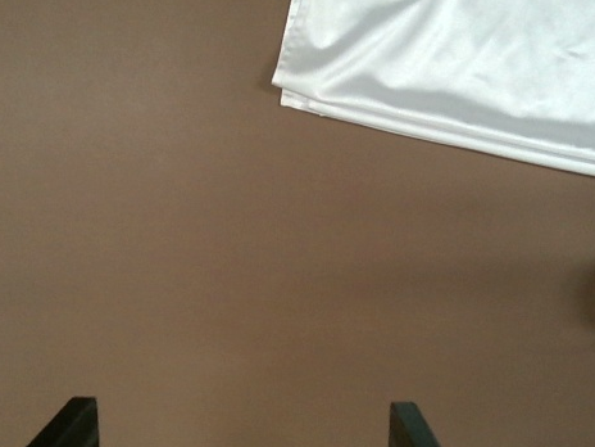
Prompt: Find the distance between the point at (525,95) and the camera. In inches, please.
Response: 22.0

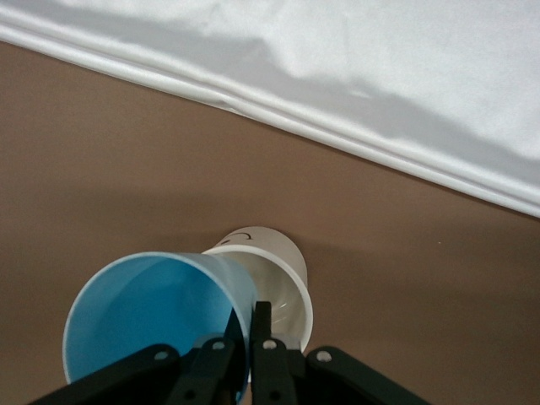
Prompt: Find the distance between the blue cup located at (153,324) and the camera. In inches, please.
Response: 7.2

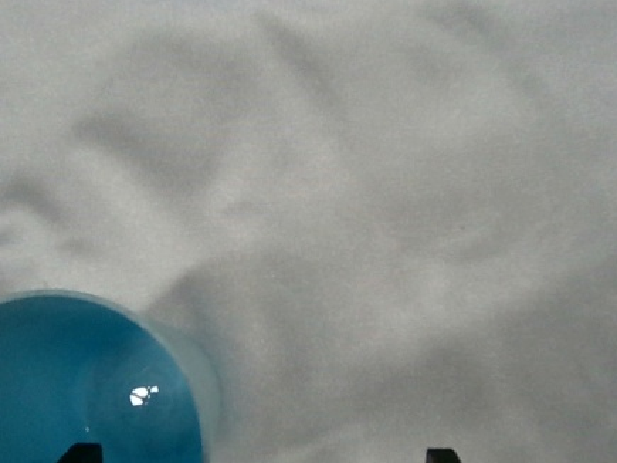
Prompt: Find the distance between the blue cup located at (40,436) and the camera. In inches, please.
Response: 6.8

